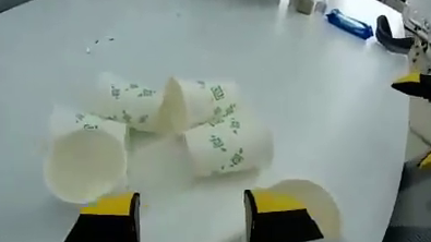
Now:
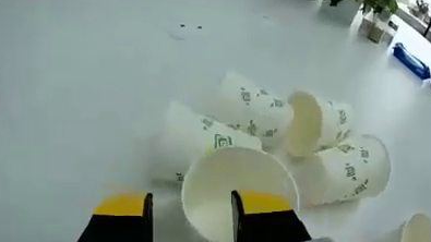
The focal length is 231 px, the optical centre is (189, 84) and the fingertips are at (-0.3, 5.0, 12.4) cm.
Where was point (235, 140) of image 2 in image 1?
[101, 127]
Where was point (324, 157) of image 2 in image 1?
[190, 132]
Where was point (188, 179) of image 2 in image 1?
[47, 162]
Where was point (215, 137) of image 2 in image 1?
[84, 127]
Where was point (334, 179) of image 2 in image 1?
[199, 152]
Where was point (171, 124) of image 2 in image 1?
[53, 124]
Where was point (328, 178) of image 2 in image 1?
[193, 151]
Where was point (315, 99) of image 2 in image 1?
[178, 82]
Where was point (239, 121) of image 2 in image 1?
[114, 113]
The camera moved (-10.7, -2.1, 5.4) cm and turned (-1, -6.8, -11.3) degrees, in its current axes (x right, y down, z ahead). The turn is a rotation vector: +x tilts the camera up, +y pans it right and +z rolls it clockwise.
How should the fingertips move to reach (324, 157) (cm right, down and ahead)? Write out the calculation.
In image 1: (190, 132)
Lens distortion: too large to triangulate
Depth by eye ~ 18.3 cm
Right of the camera ~ 12.7 cm
Down from the camera ~ 6.9 cm
Offset = (right, down, depth) - fingertips = (12.7, 6.9, 18.3) - (-0.3, 5.0, 12.4) = (13.0, 1.9, 5.9) cm
Would the fingertips close on that exact spot? no
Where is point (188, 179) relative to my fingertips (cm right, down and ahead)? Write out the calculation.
In image 1: (47, 162)
Lens distortion: too large to triangulate
Depth by eye ~ 12.9 cm
Right of the camera ~ -0.1 cm
Down from the camera ~ 5.6 cm
Offset = (right, down, depth) - fingertips = (-0.1, 5.6, 12.9) - (-0.3, 5.0, 12.4) = (0.2, 0.6, 0.5) cm
Would the fingertips close on that exact spot? yes
